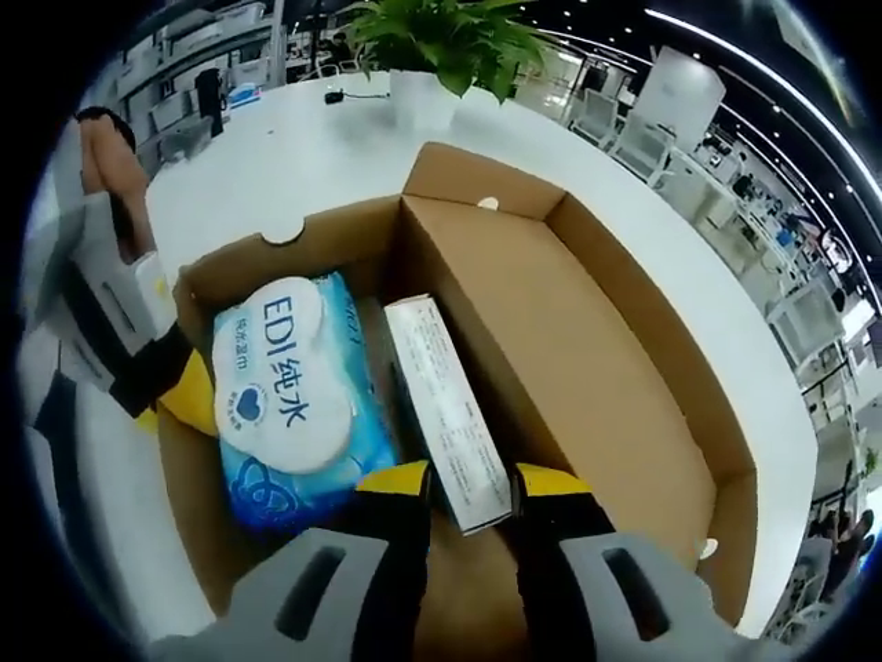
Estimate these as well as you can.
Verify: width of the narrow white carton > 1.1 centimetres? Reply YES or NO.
YES

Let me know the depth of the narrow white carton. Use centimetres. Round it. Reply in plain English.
13 centimetres, roughly.

